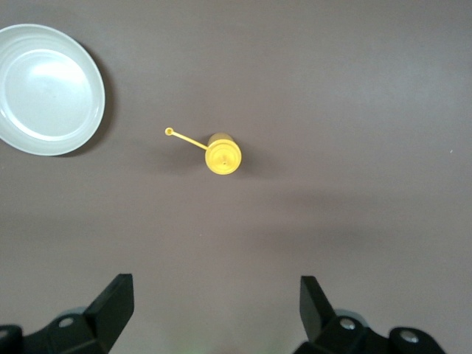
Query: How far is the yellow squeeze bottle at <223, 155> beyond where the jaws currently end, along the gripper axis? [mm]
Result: approximately 210 mm
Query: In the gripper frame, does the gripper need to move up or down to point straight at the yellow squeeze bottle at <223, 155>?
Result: up
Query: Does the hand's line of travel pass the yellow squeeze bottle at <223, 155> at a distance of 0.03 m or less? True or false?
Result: false
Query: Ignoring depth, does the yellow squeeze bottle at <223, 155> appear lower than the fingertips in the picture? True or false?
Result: false
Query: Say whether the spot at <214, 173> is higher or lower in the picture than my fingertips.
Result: higher
